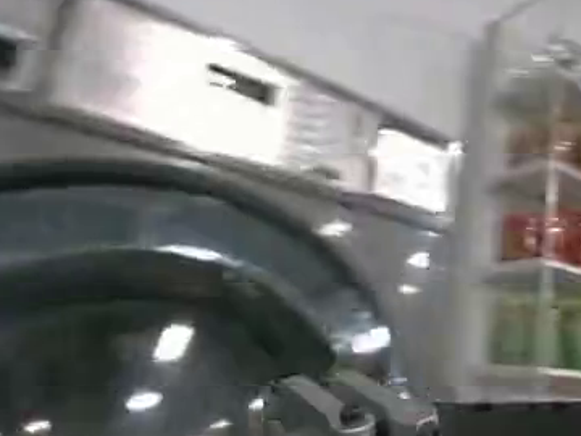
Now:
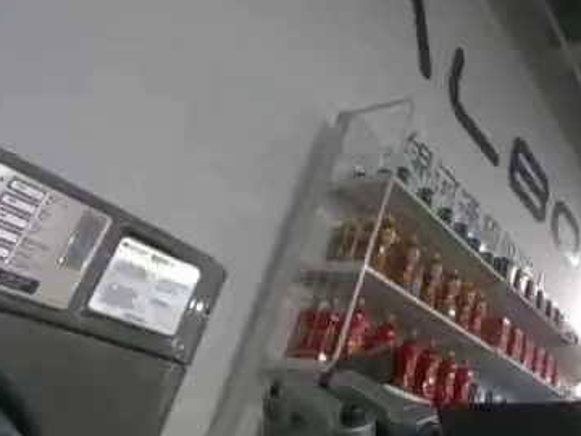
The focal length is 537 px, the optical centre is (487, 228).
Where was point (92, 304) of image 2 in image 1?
[378, 188]
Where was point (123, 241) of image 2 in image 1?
[380, 133]
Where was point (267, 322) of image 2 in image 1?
[473, 236]
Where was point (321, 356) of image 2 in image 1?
[532, 257]
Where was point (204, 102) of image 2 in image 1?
[369, 47]
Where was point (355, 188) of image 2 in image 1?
[519, 90]
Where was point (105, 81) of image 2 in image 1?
[290, 48]
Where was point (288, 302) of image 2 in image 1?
[488, 213]
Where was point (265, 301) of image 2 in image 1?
[466, 218]
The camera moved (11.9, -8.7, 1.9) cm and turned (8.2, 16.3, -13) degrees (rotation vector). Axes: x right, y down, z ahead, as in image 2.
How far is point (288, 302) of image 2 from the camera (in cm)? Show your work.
Match in image 1: (488, 213)
Lens distortion: small
Without the rotation = (488, 213) rotated by (-8.2, -16.3, 13) degrees = (326, 274)
Disparity in x = 326 - 288 = 38 px
Pixels from centre = 326 - 487 = -161 px
Depth = (focal length * move right - pixels from centre * move ahead) / disparity = (537 * 11.9 - (-161) * 1.9) / 38 = (6390.3 - (-305.9)) / 38 = 6696.2 / 38 = 176.2 cm
